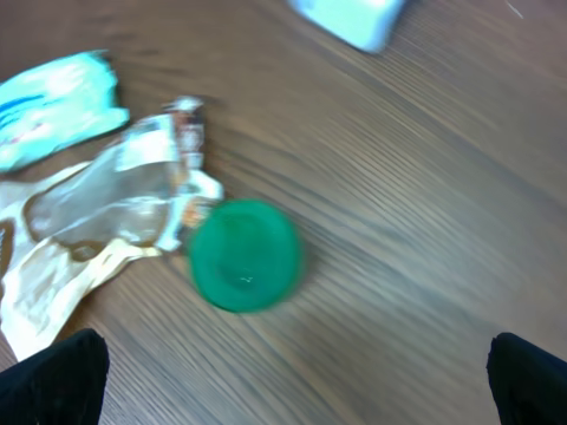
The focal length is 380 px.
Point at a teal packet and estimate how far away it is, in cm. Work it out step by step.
Location: (51, 108)
Endpoints: (26, 71), (59, 149)
Size in pixels = √((59 - 26)² + (149 - 71)²) = 85 px
True size ≈ 6.8 cm
Distance = focal length × true size / size in pixels = 380 × 6.8 / 85 = 30.4 cm
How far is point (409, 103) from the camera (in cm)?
31.8
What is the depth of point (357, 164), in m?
0.31
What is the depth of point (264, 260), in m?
0.22
